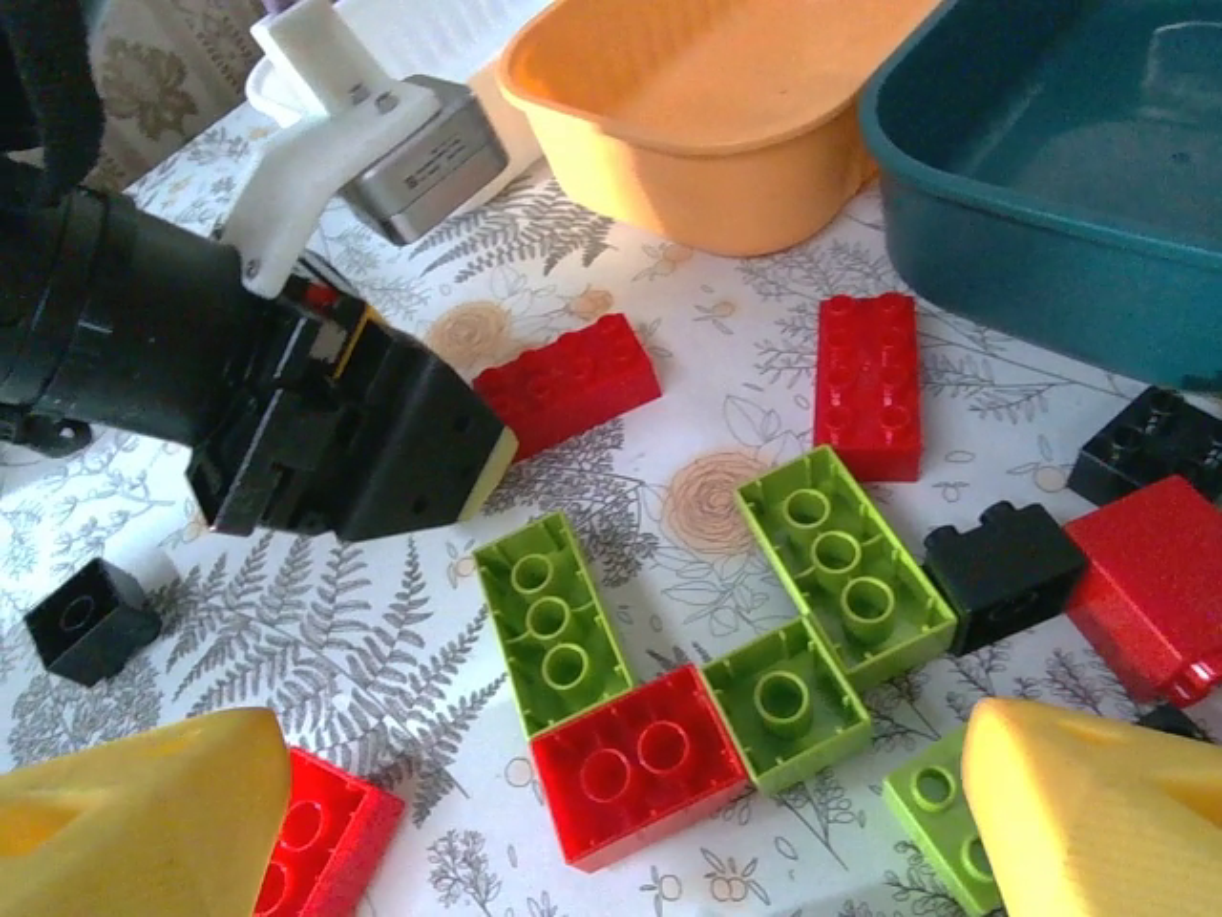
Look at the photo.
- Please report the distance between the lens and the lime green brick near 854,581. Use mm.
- About 196 millimeters.
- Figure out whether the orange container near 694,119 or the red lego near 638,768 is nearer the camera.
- The red lego.
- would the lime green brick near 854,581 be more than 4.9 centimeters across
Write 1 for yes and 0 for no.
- 0
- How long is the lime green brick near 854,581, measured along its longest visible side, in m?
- About 0.07 meters.
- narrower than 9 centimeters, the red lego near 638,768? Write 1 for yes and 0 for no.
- 1
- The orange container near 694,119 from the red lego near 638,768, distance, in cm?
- About 31 centimeters.
